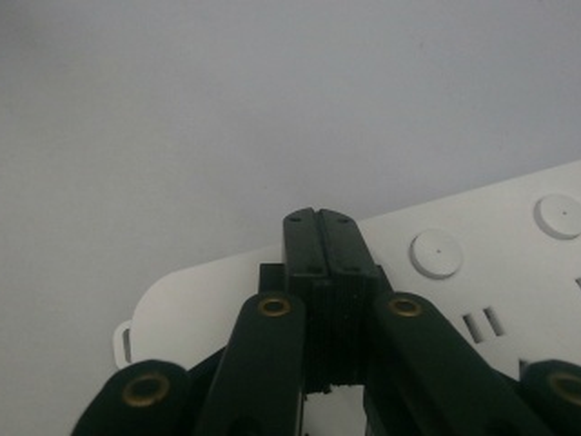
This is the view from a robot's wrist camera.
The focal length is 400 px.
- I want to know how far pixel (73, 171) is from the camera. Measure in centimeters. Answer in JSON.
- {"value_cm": 16.4}
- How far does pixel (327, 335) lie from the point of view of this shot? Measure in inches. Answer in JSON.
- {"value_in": 3.0}
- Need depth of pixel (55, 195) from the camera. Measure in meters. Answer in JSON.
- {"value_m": 0.158}
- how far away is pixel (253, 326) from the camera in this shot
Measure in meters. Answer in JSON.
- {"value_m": 0.065}
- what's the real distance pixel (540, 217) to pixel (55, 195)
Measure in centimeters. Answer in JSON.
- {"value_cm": 17.8}
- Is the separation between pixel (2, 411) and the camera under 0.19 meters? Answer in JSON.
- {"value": true}
